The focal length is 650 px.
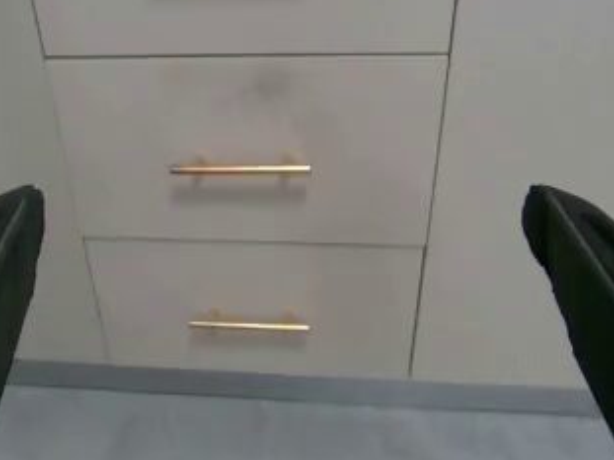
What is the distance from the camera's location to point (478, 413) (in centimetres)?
96.3

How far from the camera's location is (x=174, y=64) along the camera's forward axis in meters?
0.645

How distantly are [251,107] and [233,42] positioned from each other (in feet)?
0.236

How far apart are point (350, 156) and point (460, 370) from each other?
0.379 meters

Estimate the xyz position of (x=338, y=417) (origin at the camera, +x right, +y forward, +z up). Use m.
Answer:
(0.043, 0.950, -0.274)

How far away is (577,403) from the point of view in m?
0.972

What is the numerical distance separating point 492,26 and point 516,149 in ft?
0.458

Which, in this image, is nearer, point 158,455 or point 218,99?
point 218,99

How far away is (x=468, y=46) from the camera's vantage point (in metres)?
0.642

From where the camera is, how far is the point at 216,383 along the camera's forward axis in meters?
0.981

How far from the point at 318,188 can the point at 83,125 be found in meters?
0.271

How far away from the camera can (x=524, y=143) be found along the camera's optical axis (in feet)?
2.309

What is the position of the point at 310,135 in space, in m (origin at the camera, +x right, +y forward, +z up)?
(0.002, 0.694, 0.102)

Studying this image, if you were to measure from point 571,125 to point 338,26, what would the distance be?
0.874ft

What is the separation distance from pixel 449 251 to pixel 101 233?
0.422m

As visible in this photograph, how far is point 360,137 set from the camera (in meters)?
0.695

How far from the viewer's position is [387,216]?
753 millimetres

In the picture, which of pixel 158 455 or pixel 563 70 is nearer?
pixel 563 70

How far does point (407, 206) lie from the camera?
0.746 metres

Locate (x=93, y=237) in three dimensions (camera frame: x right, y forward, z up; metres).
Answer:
(-0.266, 0.774, -0.010)
